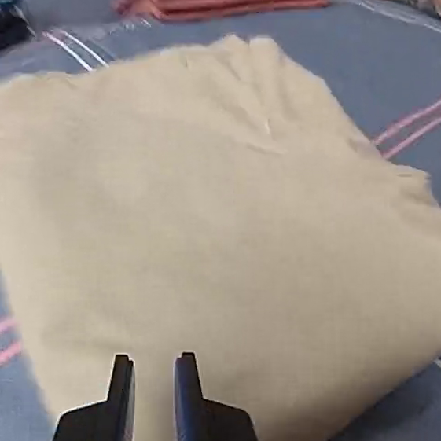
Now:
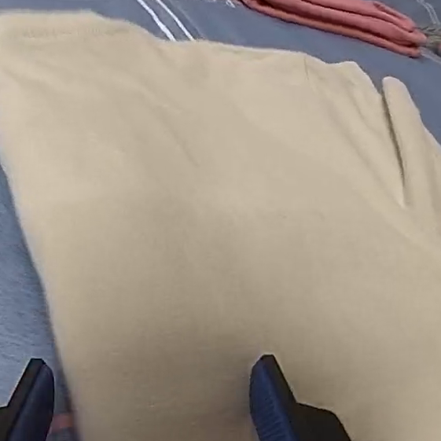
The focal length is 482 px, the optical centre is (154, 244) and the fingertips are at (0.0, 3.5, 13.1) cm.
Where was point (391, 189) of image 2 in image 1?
[260, 126]
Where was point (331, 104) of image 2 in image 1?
[209, 77]
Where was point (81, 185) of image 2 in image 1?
[27, 204]
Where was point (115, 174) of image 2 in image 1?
[50, 189]
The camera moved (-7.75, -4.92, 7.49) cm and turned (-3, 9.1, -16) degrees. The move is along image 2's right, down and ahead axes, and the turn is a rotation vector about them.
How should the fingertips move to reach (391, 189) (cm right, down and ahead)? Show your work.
Same point in image 1: (260, 126)
Lens distortion: too large to triangulate
Depth by eye ~ 21.4 cm
Right of the camera ~ 11.6 cm
Down from the camera ~ -2.7 cm
From the fingertips = (right, down, depth) - fingertips = (11.6, -2.7, 21.4) - (0.0, 3.5, 13.1) = (11.6, -6.2, 8.3) cm
Is that point where the fingertips would close? no
